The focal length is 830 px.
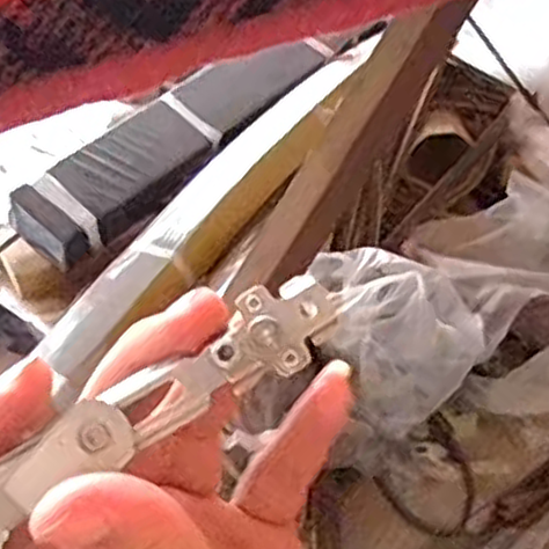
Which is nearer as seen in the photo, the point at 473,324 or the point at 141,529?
the point at 141,529

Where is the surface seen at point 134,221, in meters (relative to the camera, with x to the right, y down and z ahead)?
(-0.195, -0.073, 1.156)

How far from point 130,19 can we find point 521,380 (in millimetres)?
665

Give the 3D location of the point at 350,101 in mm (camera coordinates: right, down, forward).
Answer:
(49, -111, 535)

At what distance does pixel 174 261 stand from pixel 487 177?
0.494m

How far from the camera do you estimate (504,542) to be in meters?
1.052

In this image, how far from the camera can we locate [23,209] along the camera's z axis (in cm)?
107.6

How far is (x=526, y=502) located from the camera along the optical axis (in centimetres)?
107.8

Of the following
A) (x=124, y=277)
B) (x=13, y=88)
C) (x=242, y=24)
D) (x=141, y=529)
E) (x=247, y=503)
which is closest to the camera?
(x=141, y=529)

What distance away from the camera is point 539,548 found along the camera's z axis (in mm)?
1056

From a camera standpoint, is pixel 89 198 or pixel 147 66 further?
pixel 89 198

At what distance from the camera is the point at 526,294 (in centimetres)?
93.6

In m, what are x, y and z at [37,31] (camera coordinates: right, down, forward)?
(-0.097, -0.099, 0.341)

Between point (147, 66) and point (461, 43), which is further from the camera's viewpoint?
point (461, 43)

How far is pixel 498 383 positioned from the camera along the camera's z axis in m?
0.893

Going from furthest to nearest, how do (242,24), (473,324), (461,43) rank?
(461,43)
(473,324)
(242,24)

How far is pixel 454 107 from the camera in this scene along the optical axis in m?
1.224

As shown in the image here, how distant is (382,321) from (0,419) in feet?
2.213

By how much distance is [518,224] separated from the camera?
1.108m

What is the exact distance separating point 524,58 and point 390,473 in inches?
37.34

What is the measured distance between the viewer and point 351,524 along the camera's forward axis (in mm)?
814

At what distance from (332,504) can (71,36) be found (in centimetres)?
59.0

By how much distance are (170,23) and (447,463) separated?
633mm
